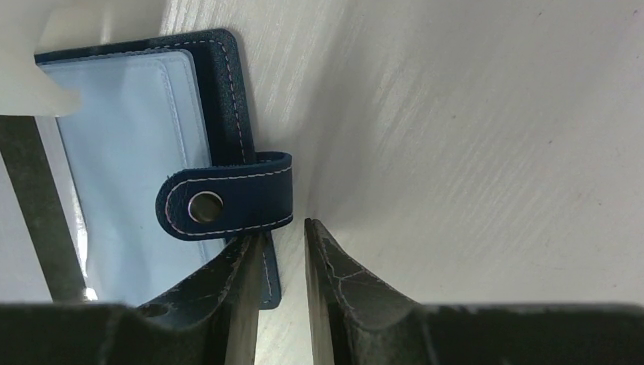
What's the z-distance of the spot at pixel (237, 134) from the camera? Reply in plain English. The spot at pixel (237, 134) appears at a camera distance of 13.6 centimeters.
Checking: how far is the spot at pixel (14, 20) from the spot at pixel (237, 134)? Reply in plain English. Measured in 3D, the distance from the spot at pixel (14, 20) to the spot at pixel (237, 134) is 7.4 centimeters.
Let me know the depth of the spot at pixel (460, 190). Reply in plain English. The range from the camera to the spot at pixel (460, 190) is 15.2 centimeters.
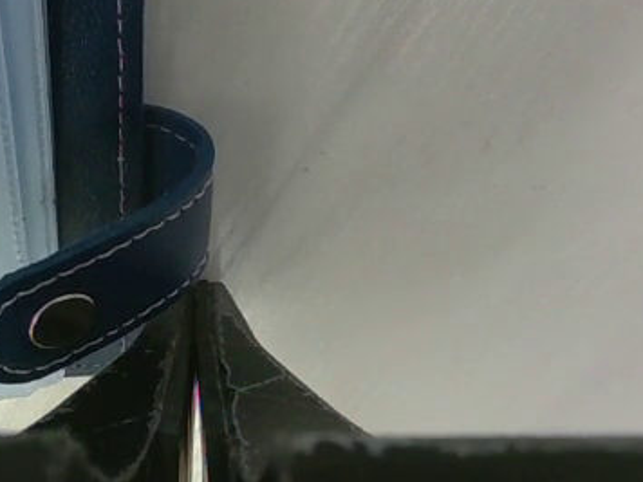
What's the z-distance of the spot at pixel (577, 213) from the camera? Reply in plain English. The spot at pixel (577, 213) appears at a camera distance of 16.5 centimeters.
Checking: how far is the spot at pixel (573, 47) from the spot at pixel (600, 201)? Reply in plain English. Measured in 3D, the distance from the spot at pixel (573, 47) to the spot at pixel (600, 201) is 3.9 centimeters.
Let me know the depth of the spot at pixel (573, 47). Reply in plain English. The range from the camera to the spot at pixel (573, 47) is 13.6 centimeters.
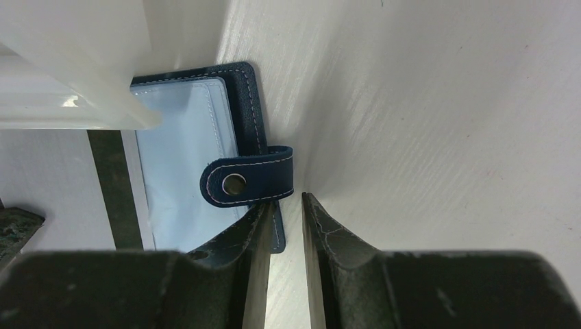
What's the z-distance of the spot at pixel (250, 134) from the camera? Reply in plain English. The spot at pixel (250, 134) appears at a camera distance of 13.8 centimeters.
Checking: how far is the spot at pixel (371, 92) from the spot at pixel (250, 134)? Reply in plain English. Measured in 3D, the distance from the spot at pixel (371, 92) to the spot at pixel (250, 134) is 5.8 centimeters.
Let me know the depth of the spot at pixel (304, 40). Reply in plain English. The range from the camera to the spot at pixel (304, 40) is 12.5 centimeters.
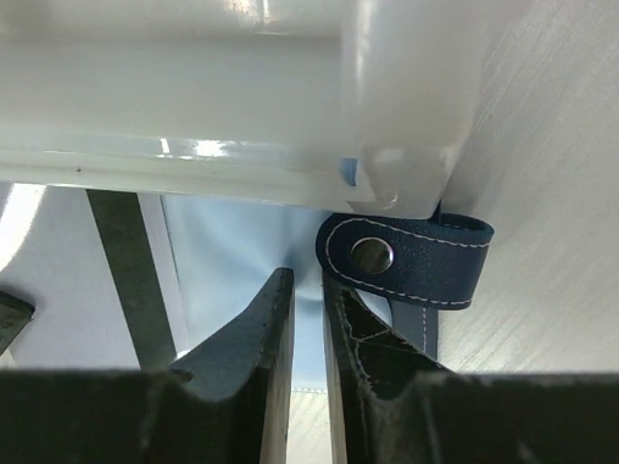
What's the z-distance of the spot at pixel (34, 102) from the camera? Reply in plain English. The spot at pixel (34, 102) appears at a camera distance of 11.2 centimeters.
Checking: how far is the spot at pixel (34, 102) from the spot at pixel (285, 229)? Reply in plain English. Measured in 3D, the distance from the spot at pixel (34, 102) to the spot at pixel (285, 229) is 6.6 centimeters.
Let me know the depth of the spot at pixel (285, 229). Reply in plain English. The range from the camera to the spot at pixel (285, 229) is 14.0 centimeters.
